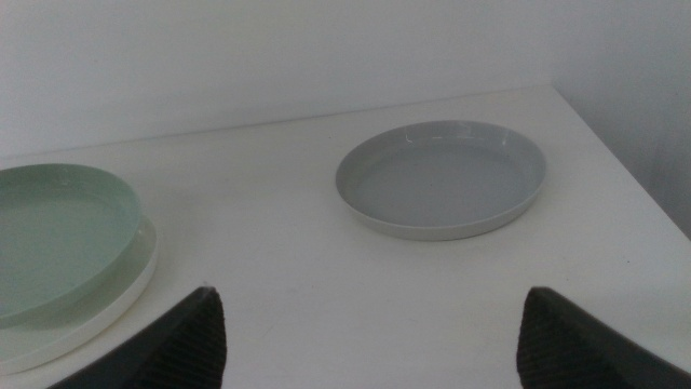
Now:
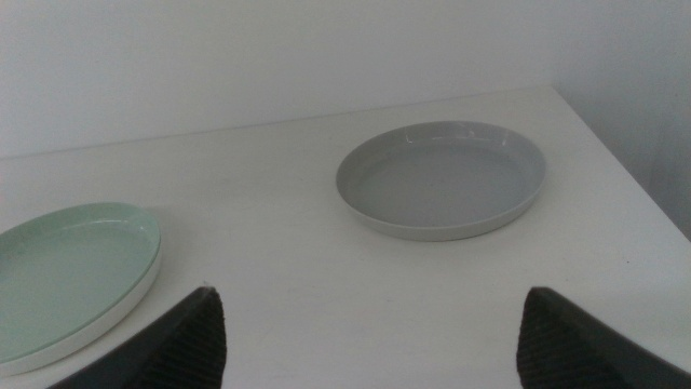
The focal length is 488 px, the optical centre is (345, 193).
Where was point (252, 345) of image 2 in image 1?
[250, 345]
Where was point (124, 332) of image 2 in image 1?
[123, 331]
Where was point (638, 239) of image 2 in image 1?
[639, 239]
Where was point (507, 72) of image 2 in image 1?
[508, 71]
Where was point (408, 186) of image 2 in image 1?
[408, 185]
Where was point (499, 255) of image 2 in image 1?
[499, 255]
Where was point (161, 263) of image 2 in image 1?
[160, 262]
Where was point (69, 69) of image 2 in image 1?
[68, 68]
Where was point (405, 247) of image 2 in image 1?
[404, 247]
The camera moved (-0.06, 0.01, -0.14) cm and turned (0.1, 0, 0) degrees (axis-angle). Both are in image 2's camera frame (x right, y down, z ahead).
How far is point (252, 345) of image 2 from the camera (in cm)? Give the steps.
Match in image 1: (250, 345)
Lens distortion: small
Without the rotation = (250, 345) rotated by (-0.1, 0, 0) degrees = (250, 346)
Parallax in x = 250 - 252 = -2 px, too small to triangulate
Depth by eye: about 32.5 cm
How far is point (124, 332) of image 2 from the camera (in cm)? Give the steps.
Match in image 1: (123, 331)
Lens distortion: small
Without the rotation = (123, 331) rotated by (-0.1, 0, 0) degrees = (123, 332)
Parallax in x = 123 - 124 = -1 px, too small to triangulate
Depth by eye: about 35.0 cm
